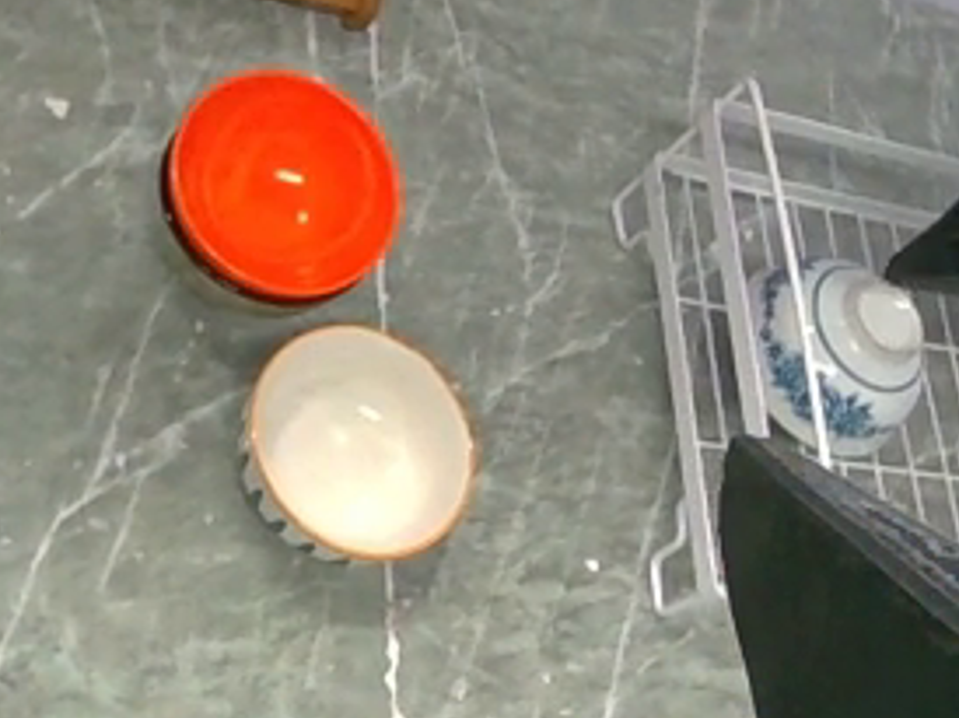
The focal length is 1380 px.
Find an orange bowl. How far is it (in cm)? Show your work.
Pixel: (281, 173)
Edges: (169, 187), (397, 187)
Size in the image = 397 - 169 = 228 px
Physical size ≈ 11.2 cm
Distance = focal length × physical size / size in the image = 1380 × 11.2 / 228 = 67.8 cm
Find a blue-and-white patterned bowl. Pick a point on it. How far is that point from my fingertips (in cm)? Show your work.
Where the fingertips would meet: at (364, 462), depth ≈ 14.9 cm
Blue-and-white patterned bowl: at (866, 330), depth ≈ 73.0 cm
Forward = object depth - fingertip depth = 73.0 - 14.9 = 58.1 cm
Right of the fingertips ≈ 27.3 cm
Down from the fingertips ≈ 0.4 cm
Straight-line distance = √(forward² + right² + down²) = √(58.1² + 27.3² + 0.4²) = 64.2 cm
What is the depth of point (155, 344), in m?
0.668
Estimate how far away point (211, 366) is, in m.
0.676
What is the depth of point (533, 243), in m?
0.794
